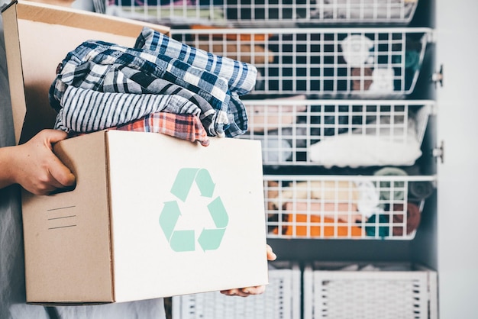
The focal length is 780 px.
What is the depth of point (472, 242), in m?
1.610
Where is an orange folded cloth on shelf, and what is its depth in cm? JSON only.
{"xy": [320, 222], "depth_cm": 165.1}
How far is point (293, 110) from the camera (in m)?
1.632
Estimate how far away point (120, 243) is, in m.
1.066
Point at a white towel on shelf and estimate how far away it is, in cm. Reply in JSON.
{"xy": [369, 146], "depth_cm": 163.5}
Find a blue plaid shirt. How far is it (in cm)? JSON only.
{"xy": [156, 68], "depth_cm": 114.1}
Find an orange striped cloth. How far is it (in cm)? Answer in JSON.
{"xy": [169, 126], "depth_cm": 112.5}
